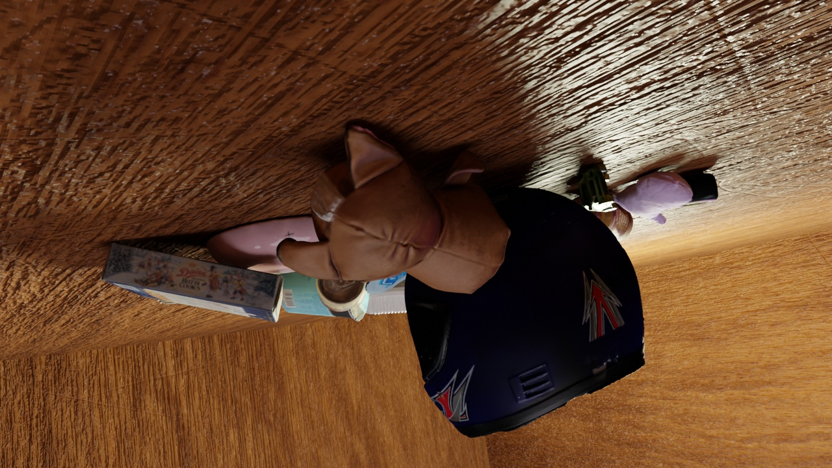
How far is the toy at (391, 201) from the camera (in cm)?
48.8
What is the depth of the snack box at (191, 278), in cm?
71.5
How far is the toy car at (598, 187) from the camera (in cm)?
65.2
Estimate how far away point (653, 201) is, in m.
0.711
